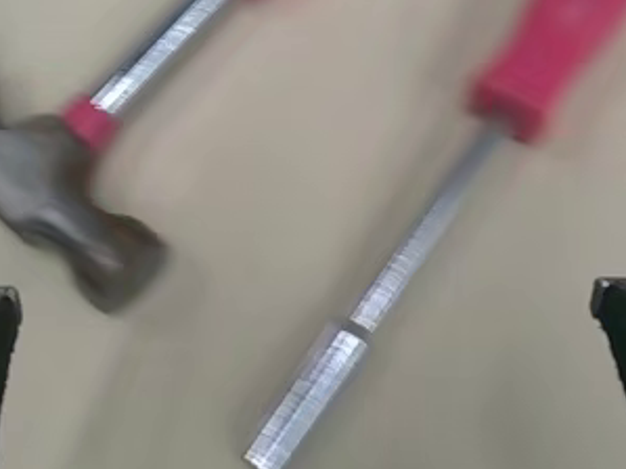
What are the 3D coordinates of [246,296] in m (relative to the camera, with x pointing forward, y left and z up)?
(0.179, 0.015, -0.013)

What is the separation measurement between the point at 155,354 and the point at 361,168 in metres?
0.061

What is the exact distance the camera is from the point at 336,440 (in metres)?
0.165

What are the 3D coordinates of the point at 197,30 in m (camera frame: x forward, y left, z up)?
(0.189, 0.027, 0.047)

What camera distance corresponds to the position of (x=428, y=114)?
0.189m

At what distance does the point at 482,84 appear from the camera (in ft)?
0.568

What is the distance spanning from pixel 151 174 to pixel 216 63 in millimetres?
31

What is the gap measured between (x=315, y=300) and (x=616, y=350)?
0.083 meters

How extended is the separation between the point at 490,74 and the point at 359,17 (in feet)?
0.131

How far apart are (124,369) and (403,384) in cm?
5.9

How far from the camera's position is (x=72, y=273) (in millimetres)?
170

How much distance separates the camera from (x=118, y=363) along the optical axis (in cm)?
17.6

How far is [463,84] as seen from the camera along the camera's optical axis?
19.1cm

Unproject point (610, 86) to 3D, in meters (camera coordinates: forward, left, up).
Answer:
(0.188, -0.065, 0.032)

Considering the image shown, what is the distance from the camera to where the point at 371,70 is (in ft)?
0.634

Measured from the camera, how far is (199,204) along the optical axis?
186mm

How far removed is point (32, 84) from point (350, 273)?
0.300 ft

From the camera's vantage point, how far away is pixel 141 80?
18.5 cm
